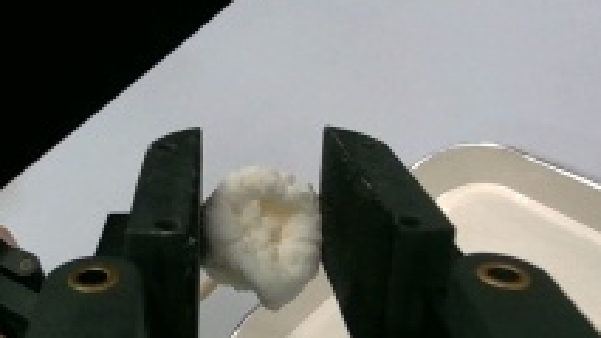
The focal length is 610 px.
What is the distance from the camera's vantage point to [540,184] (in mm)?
243

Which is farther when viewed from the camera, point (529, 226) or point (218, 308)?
point (218, 308)

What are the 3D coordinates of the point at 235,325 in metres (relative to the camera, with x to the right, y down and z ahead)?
(-0.030, 0.070, 0.277)

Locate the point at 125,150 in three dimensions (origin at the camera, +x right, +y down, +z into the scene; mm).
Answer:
(-131, -14, 444)

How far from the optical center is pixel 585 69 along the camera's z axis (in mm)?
289

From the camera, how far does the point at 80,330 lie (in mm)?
60

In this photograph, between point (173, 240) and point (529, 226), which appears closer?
point (173, 240)

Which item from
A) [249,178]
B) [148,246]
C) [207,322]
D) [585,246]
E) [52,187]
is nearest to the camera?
[148,246]

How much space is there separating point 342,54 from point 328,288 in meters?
0.180

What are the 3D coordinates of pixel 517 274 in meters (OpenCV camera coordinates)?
(0.024, 0.012, 0.075)

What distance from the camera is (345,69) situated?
38.2 cm

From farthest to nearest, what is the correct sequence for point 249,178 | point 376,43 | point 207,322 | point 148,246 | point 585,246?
1. point 376,43
2. point 207,322
3. point 585,246
4. point 249,178
5. point 148,246

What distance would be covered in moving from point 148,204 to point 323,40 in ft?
1.150

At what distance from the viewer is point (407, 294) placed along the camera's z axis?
0.078m

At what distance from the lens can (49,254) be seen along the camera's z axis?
389 mm

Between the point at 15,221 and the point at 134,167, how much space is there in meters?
0.113

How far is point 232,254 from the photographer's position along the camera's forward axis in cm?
9.2

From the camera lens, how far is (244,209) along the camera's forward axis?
0.095 meters

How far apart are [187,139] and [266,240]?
0.028 metres

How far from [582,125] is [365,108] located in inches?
4.37

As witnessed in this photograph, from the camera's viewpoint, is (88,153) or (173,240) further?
(88,153)

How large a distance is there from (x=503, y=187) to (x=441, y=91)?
0.080 meters

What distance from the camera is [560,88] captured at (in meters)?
0.288
